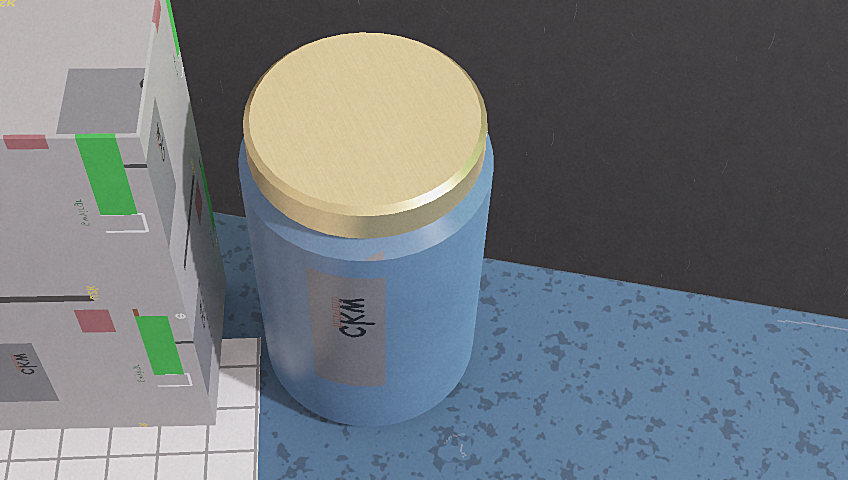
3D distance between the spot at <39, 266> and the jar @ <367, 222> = 0.10 m
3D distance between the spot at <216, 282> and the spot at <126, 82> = 0.14 m
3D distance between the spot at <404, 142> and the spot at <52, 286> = 0.12 m
